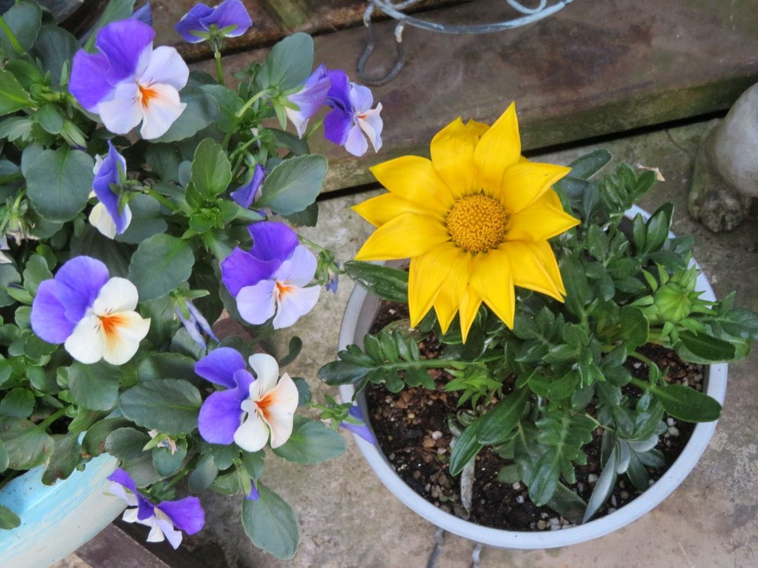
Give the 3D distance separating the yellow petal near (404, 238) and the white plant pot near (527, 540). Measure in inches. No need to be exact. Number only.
7
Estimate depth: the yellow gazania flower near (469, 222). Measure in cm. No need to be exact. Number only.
44
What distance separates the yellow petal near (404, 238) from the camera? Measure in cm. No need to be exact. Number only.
43
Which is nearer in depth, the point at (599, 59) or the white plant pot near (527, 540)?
white plant pot near (527, 540)
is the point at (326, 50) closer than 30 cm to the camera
no
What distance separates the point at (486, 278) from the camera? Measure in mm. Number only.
424
